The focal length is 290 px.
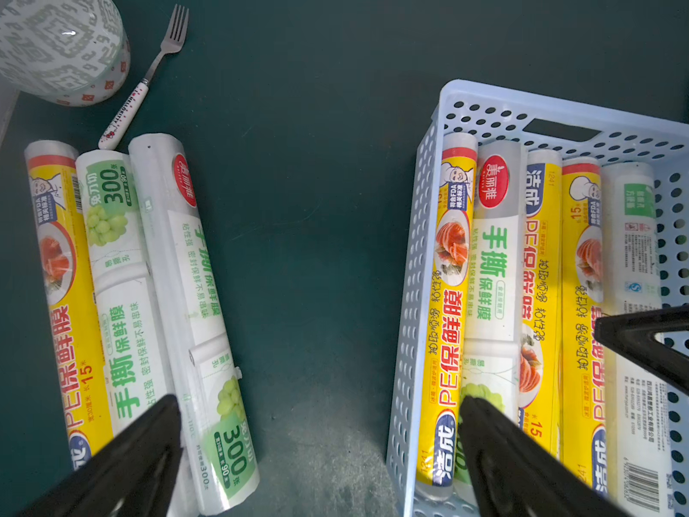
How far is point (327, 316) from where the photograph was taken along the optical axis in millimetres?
287

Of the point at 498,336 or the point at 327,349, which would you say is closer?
the point at 498,336

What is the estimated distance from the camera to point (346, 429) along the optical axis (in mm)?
272

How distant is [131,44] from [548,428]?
1.806 ft

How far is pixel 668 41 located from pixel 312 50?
1.512 feet

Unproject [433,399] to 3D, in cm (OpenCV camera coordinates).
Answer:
(7.4, 11.0, 24.9)

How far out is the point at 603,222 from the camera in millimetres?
297

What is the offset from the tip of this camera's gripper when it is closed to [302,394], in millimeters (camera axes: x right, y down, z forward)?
(-34, 71, 176)

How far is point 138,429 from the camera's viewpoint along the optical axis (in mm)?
74

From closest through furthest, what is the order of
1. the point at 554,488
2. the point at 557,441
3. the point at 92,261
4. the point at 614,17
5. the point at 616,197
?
the point at 554,488
the point at 92,261
the point at 557,441
the point at 616,197
the point at 614,17

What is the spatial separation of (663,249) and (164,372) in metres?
0.46

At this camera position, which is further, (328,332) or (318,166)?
(318,166)

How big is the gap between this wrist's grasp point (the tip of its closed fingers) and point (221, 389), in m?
0.17

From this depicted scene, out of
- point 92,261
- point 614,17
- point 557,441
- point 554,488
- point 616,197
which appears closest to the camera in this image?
point 554,488

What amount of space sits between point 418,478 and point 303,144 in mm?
311

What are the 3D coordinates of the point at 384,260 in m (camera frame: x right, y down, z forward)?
(0.040, 0.002, 0.303)

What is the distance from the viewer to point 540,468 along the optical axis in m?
0.07

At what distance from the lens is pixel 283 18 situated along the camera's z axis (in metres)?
0.34

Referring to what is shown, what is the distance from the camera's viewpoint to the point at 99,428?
214 mm

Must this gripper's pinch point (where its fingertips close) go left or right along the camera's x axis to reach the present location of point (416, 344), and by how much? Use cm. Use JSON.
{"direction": "right", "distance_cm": 6.2}

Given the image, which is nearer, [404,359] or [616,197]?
[404,359]

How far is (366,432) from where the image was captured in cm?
27.3

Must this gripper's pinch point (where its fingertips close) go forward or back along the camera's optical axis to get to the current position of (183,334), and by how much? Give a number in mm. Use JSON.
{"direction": "forward", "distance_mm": 128}

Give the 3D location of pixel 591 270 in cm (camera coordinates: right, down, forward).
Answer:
(22.6, 1.0, 28.2)

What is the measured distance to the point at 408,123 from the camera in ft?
1.09

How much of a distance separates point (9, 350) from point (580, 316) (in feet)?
1.71

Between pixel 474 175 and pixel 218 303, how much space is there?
0.27 m
